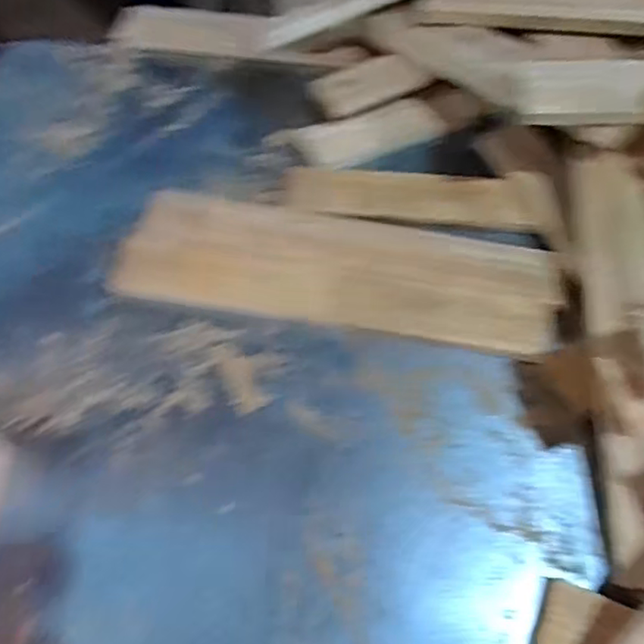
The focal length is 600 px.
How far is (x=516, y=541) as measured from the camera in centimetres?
57.8

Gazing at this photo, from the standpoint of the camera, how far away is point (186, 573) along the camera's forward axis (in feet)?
1.875

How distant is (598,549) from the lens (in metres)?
0.577

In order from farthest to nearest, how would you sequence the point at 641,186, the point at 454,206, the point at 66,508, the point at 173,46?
the point at 173,46, the point at 454,206, the point at 641,186, the point at 66,508

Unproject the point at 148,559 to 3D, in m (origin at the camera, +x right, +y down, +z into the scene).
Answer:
(-0.164, 0.226, 0.574)

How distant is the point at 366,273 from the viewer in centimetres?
67.4

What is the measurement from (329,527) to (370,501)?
0.048 m

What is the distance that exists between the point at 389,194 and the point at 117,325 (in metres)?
0.366

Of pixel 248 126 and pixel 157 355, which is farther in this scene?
pixel 248 126

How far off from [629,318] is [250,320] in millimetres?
384

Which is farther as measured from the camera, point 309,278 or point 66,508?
point 309,278

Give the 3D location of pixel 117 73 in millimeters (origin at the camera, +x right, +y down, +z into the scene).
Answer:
(-302, -366, 890)

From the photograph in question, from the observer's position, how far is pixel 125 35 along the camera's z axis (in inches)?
34.99

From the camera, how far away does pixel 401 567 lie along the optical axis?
0.571 meters

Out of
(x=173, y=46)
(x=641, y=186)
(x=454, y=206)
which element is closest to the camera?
(x=641, y=186)

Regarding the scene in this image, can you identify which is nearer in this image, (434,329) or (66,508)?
(66,508)

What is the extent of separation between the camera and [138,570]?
56.8cm

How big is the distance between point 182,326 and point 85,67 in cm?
50.6

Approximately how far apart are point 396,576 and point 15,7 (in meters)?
2.240

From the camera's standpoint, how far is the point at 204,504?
603mm

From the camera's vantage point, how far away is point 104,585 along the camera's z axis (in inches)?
22.05

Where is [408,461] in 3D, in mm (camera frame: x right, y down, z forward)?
(89, 142, 619)

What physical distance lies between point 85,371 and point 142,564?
0.217 m
